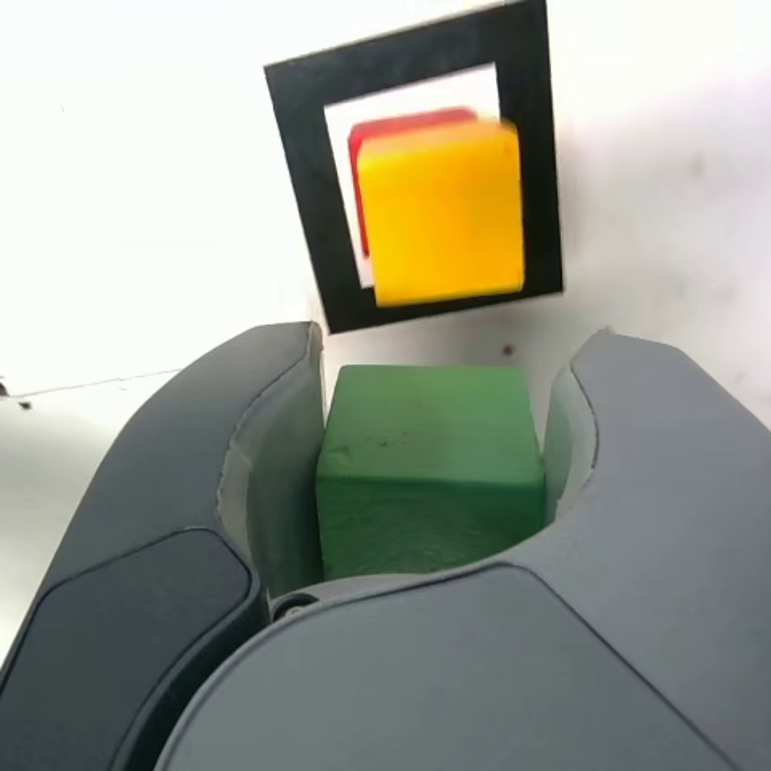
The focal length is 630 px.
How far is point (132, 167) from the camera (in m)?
0.245
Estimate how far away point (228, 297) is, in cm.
26.7
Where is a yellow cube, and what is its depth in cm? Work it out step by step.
Position in the image: (440, 188)
Opposite edges: (366, 221), (520, 203)
Apparent size = √((520 - 366)² + (221 - 203)²) = 155 px
Real size ≈ 3.9 cm
Distance from the camera = focal length · real size / apparent size = 630 · 3.9 / 155 = 15.9 cm
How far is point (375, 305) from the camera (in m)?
0.262
